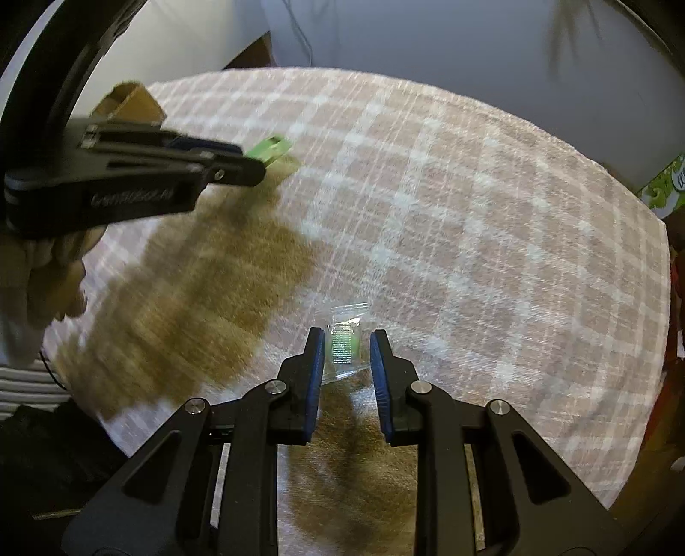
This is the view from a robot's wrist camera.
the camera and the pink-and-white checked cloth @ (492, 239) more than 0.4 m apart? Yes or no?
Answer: No
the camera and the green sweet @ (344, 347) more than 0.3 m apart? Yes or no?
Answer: No
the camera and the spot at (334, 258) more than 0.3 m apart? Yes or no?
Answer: No
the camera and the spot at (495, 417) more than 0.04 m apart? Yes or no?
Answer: Yes
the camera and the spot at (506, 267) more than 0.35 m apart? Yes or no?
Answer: No
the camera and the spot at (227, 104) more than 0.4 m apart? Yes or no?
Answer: No
